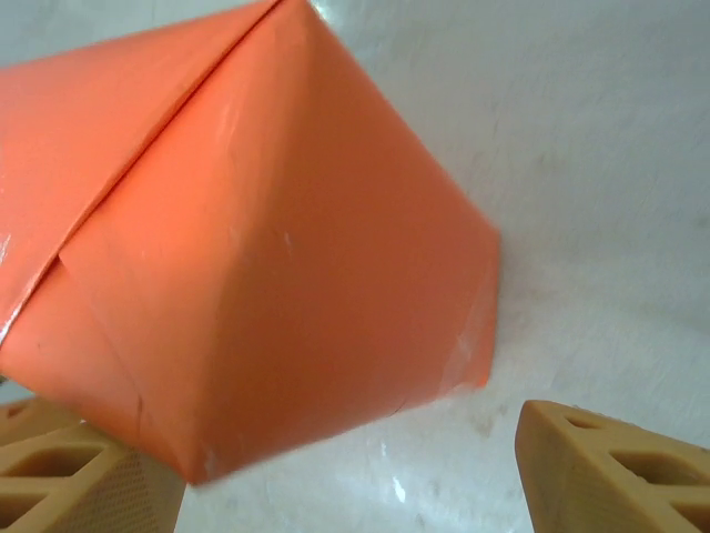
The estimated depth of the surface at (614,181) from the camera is 16.9 cm.
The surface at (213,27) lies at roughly 6.6 cm from the camera.
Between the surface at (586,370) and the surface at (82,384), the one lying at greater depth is the surface at (586,370).
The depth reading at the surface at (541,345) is 17.7 cm.
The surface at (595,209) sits 17.1 cm from the camera.
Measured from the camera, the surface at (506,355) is 18.4 cm away.
